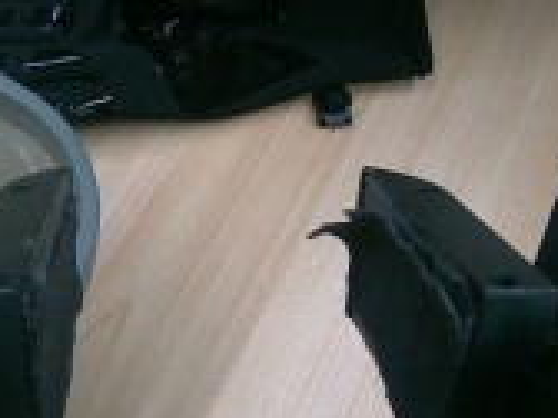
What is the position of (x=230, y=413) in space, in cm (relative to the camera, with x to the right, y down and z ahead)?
(-1.6, 6.7, 23.5)

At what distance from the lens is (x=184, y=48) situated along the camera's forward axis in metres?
0.274

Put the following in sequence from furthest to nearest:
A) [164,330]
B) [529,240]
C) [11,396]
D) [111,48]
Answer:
[529,240], [111,48], [164,330], [11,396]

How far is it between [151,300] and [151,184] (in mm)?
45

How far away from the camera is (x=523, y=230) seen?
0.299 metres

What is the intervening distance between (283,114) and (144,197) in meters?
0.068

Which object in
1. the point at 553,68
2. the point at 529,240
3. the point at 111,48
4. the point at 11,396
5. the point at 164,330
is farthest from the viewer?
the point at 553,68

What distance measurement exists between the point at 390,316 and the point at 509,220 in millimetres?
212

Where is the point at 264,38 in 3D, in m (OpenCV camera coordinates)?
(-0.007, -0.066, 0.283)

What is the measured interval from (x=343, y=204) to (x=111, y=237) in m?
0.090

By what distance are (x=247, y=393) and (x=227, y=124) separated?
104 millimetres

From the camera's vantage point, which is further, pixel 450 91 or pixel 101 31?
pixel 450 91

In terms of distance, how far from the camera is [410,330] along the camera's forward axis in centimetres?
9.5

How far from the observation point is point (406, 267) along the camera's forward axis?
9.6cm

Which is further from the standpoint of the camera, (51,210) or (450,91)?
(450,91)

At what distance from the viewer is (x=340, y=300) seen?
0.263 m

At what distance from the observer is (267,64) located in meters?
0.280

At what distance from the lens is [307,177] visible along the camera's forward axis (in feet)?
0.925

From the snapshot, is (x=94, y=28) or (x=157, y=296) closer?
(x=157, y=296)

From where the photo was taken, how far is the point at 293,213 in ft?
0.899

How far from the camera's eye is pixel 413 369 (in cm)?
9.4

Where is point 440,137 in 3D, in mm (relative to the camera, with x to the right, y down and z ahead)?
(64, -29, 308)
